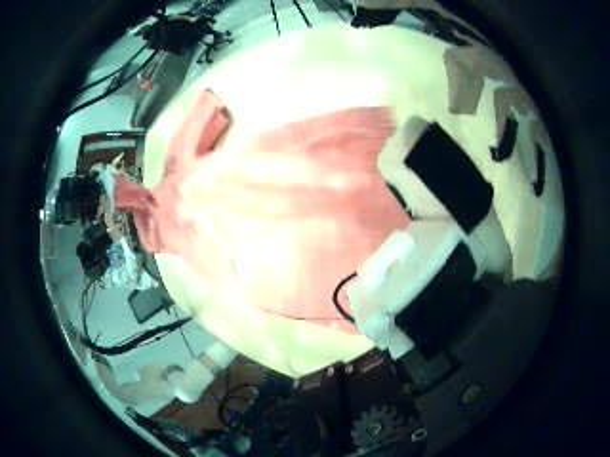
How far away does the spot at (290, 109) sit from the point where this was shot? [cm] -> 14.0 centimetres.
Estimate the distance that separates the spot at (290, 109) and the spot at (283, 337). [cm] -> 36.6 centimetres.
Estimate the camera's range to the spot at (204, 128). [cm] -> 18.3 centimetres.
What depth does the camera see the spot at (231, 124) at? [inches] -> 6.7 inches.
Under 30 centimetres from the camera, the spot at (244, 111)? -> Yes.
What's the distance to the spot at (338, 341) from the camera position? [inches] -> 7.3 inches.
